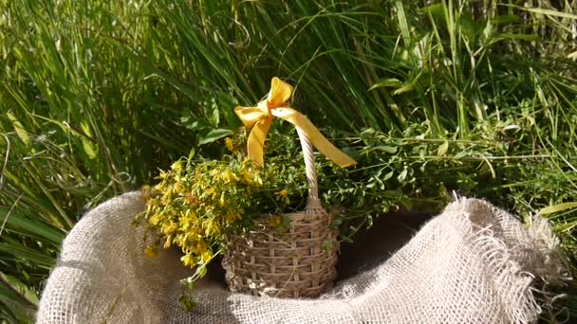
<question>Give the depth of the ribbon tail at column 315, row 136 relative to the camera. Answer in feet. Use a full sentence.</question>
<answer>The photo places the ribbon tail at column 315, row 136 at a depth of 4.8 ft.</answer>
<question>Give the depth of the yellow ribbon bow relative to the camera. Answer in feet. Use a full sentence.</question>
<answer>The photo places the yellow ribbon bow at a depth of 4.7 ft.</answer>
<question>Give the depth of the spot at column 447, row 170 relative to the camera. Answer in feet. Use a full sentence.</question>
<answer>The photo places the spot at column 447, row 170 at a depth of 5.0 ft.</answer>
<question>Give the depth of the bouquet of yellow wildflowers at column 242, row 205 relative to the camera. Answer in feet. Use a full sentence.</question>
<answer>The photo places the bouquet of yellow wildflowers at column 242, row 205 at a depth of 4.8 ft.</answer>
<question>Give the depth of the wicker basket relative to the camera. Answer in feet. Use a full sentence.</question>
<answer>The photo places the wicker basket at a depth of 4.8 ft.</answer>
